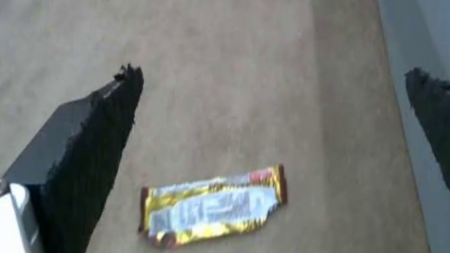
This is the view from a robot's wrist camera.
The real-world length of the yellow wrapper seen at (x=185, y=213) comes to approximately 0.204 metres.
